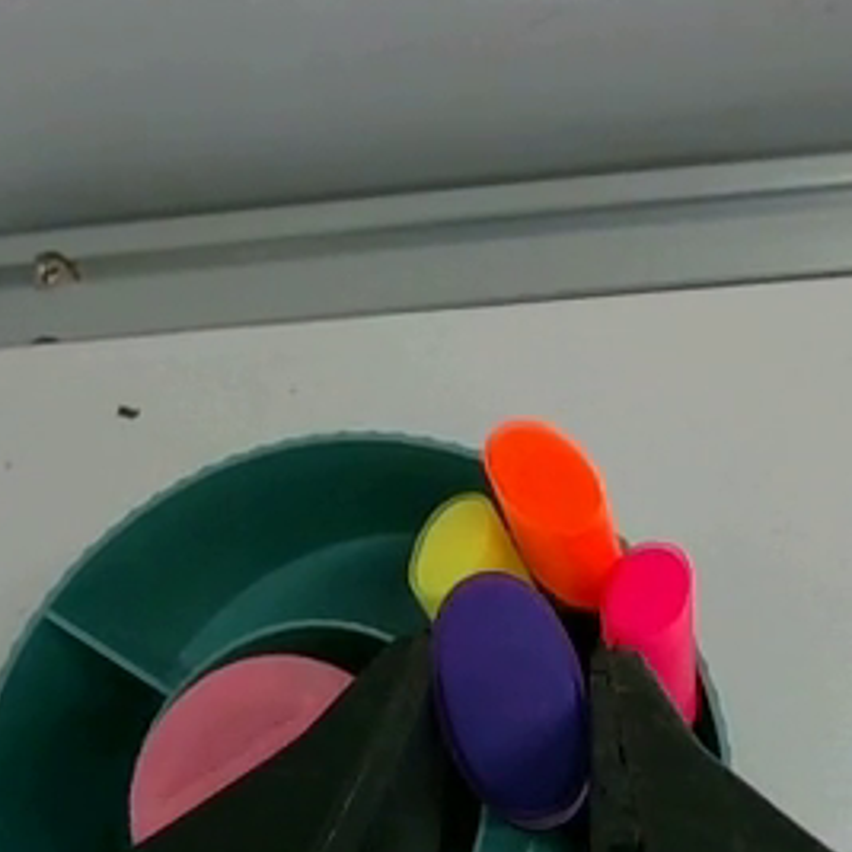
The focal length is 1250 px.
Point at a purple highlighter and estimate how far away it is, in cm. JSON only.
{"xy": [508, 678], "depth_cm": 14.4}
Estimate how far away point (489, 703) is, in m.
0.143
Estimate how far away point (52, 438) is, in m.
0.363
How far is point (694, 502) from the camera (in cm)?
34.7
